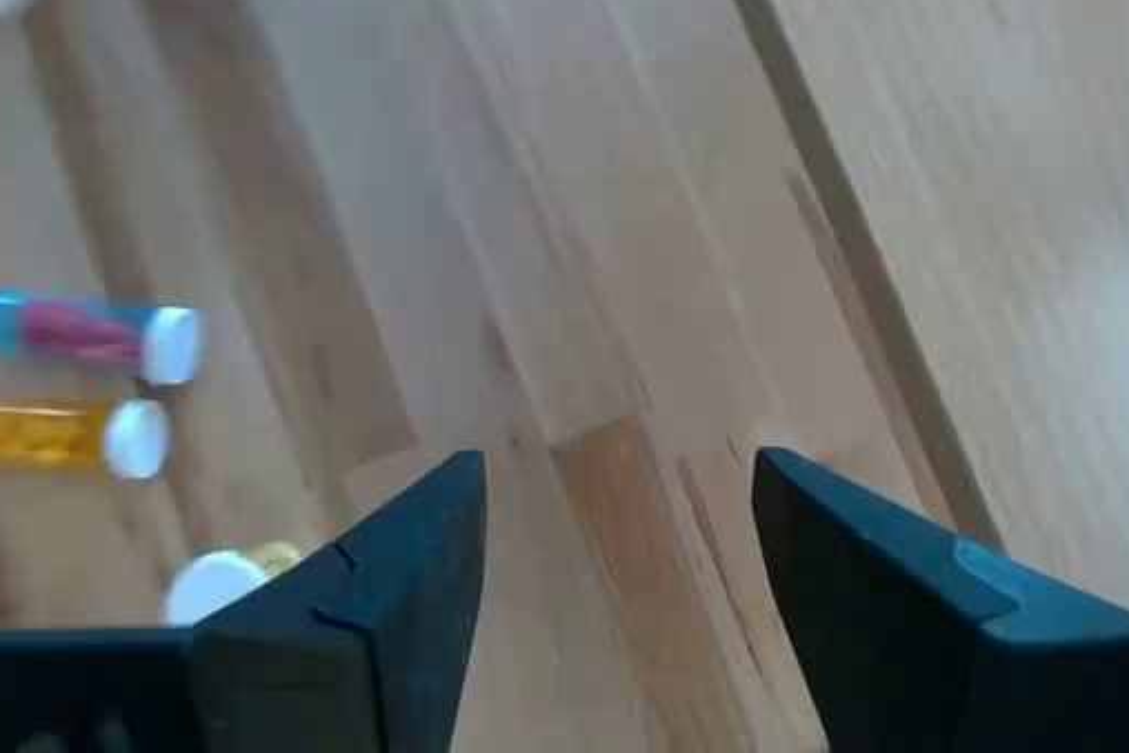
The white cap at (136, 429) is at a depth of 23.7 cm.
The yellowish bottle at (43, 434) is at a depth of 24.1 cm.
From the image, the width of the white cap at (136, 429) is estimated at 2.3 cm.
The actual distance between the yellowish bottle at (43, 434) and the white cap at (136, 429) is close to 3.5 cm.
